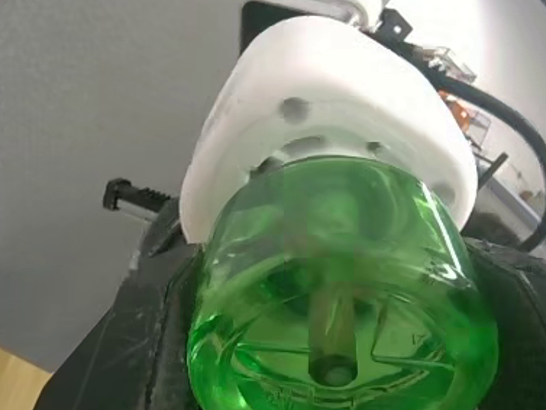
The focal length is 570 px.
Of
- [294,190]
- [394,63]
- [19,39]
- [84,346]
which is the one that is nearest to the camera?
[84,346]

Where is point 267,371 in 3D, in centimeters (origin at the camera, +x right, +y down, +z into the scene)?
(-0.1, 2.4, 8.3)

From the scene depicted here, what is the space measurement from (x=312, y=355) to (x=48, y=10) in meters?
0.628

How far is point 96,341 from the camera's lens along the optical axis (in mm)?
70

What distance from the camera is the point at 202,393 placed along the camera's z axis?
82 millimetres

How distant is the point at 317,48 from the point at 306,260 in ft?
0.167

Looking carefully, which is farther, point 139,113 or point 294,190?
point 139,113

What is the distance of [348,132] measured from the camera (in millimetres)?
105

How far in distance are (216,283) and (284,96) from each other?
0.130 ft

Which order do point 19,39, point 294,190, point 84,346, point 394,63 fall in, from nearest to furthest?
point 84,346
point 294,190
point 394,63
point 19,39

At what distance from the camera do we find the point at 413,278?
7.4cm

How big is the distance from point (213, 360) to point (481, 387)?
38 mm

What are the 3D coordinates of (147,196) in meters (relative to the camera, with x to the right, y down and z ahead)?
(-0.055, -0.004, 0.249)

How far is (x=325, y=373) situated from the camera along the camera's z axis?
81 millimetres

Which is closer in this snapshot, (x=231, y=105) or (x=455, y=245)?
(x=455, y=245)

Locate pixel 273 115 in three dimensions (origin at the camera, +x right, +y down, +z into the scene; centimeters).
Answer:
(0.0, -1.6, 10.4)

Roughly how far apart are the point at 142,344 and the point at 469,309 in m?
0.043

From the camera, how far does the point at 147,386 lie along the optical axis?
63 mm

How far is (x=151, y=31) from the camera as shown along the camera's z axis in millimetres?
646

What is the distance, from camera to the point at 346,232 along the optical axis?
7.8cm

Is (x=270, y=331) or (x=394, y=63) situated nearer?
(x=270, y=331)

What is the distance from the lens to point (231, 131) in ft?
0.352
